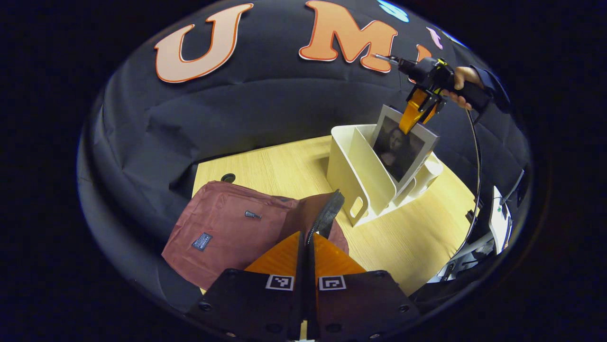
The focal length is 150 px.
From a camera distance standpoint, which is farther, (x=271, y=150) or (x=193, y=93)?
(x=271, y=150)

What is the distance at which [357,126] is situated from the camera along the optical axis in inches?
16.09

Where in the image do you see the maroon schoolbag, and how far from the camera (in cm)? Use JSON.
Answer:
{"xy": [223, 228], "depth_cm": 27.3}

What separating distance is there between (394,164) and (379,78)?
0.420m

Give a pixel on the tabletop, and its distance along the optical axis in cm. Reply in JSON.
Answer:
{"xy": [417, 237], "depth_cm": 32.0}

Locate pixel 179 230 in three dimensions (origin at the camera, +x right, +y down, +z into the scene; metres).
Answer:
(-0.271, 0.140, 0.228)

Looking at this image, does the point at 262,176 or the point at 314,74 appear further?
the point at 262,176

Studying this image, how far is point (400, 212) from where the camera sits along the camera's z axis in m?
0.388

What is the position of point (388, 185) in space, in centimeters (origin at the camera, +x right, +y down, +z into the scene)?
(20.7, 2.9, 32.5)

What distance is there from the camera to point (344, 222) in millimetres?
382

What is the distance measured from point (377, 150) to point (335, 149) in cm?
11.9

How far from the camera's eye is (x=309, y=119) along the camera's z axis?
546 millimetres

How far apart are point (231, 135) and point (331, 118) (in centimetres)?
39.1

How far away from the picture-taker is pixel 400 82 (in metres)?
0.449

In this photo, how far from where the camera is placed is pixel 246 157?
577 mm

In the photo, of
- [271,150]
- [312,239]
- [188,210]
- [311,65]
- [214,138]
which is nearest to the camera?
[312,239]

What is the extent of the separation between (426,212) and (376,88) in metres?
0.566

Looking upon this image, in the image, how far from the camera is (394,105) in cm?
57.8

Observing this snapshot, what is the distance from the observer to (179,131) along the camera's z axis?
0.379 meters
